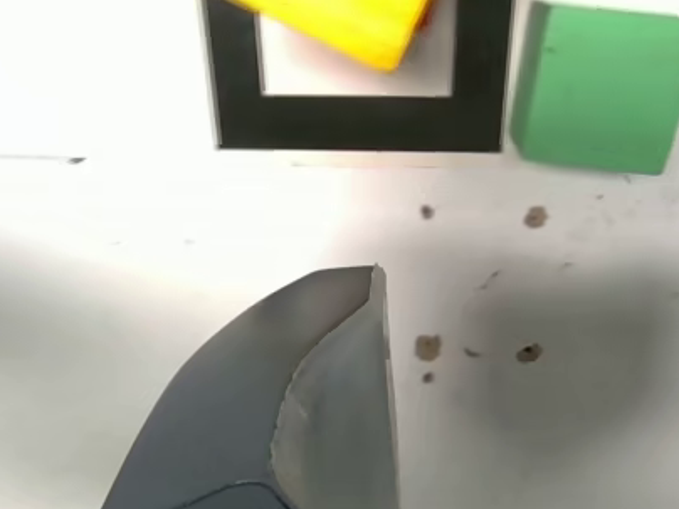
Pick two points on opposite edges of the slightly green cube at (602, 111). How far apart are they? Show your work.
True span ≈ 4.0 cm
Edges: (595, 169), (616, 11)
Apparent span = √((616 - 595)² + (169 - 11)²) = 159 px
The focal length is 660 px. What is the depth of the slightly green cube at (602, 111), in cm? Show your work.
Depth = focal length · true span / apparent span = 660 · 4.0 / 159 = 16.6 cm
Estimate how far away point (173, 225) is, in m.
0.241
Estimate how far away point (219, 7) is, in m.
0.204
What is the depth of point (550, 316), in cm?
24.8
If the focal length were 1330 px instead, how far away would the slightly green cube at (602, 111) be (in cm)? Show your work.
Depth = focal length · true span / apparent span = 1330 · 4.0 / 159 = 33.5 cm
